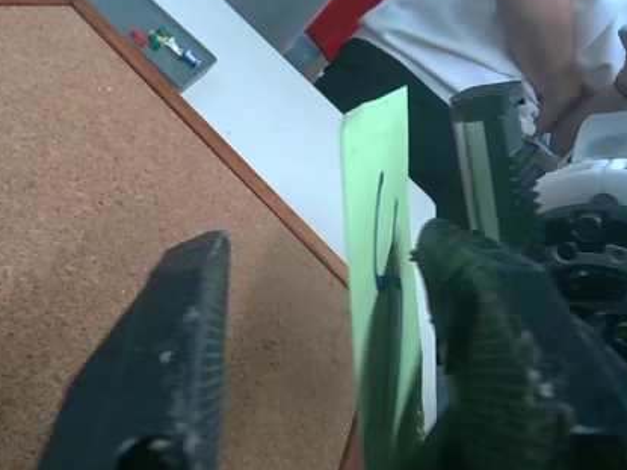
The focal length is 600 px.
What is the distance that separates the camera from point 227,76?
47.6cm

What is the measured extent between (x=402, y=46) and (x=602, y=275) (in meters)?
0.85

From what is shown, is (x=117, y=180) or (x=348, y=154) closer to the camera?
(x=348, y=154)

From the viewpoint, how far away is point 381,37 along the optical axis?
0.94 metres

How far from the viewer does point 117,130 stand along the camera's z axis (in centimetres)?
28.0

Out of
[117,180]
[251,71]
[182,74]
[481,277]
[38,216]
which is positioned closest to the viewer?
[481,277]

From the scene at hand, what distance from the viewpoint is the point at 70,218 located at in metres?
0.22

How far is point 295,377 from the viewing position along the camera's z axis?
258mm

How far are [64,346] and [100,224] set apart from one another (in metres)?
0.06

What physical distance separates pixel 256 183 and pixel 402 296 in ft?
0.78

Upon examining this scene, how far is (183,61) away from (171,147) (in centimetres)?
13.2

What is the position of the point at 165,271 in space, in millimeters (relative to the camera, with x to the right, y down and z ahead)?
(-23, 6, 90)

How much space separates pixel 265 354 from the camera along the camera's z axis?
254 mm

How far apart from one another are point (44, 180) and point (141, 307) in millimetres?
165

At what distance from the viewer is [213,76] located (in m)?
0.46

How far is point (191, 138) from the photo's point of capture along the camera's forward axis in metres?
0.33

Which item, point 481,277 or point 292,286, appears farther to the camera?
point 292,286

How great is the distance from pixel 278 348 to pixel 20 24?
20.0 cm

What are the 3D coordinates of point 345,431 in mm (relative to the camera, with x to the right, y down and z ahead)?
(13, 84, 260)

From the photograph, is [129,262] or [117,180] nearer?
[129,262]

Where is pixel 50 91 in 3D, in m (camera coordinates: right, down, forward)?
(-0.120, -0.065, 0.261)

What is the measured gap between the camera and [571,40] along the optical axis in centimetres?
91.1

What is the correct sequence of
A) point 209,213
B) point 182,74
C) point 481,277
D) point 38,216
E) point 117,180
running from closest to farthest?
point 481,277
point 38,216
point 117,180
point 209,213
point 182,74
